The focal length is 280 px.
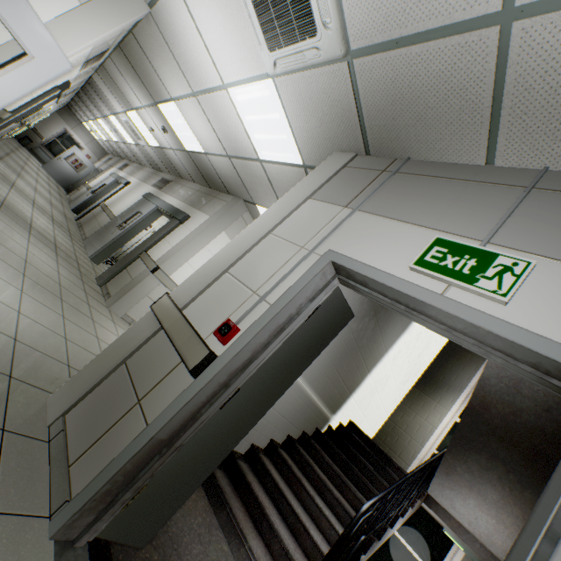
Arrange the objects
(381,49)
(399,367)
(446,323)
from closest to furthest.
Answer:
(446,323)
(381,49)
(399,367)

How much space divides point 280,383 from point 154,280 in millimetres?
4220

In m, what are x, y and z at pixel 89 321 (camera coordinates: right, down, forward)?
(-2.67, 0.57, 3.93)

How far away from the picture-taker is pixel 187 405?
5.22 ft

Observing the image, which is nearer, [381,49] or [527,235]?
[527,235]

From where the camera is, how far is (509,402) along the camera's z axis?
2.95m

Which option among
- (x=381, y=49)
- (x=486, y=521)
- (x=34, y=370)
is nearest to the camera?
(x=381, y=49)

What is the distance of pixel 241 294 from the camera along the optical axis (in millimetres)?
2049

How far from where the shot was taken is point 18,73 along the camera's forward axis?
291 centimetres

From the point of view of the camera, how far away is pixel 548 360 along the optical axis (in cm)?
108

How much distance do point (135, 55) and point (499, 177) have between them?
5.81 meters

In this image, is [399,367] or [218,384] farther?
[399,367]

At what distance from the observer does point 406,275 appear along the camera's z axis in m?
1.59

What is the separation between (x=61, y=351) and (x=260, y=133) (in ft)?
11.0

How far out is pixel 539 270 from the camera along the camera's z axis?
4.32 feet

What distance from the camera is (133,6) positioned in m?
3.44

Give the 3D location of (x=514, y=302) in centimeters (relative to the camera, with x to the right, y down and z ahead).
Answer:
(106, 10, 127)

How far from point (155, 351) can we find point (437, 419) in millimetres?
6664

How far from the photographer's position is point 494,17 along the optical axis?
1410mm

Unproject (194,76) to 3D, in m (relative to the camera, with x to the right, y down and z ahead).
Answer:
(-1.19, -2.81, 3.86)

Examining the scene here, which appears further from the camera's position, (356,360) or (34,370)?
(356,360)

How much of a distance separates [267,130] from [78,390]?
3.30 m

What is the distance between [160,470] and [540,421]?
3.47 meters
